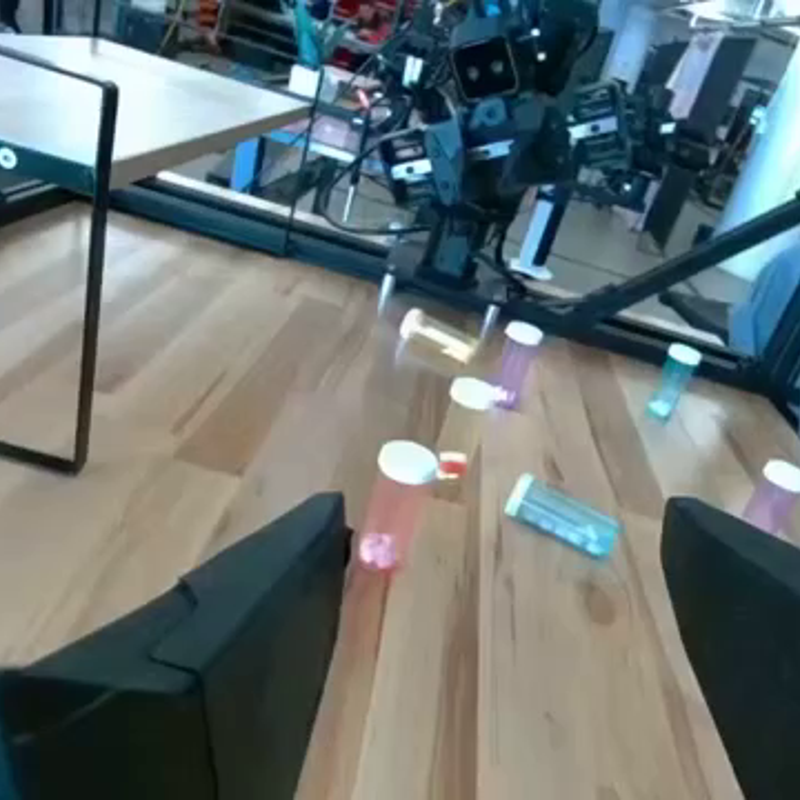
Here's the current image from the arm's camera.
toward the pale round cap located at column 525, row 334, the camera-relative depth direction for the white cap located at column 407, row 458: farther
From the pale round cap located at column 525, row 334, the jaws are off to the left as seen in the photo.
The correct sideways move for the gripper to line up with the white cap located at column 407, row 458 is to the left.
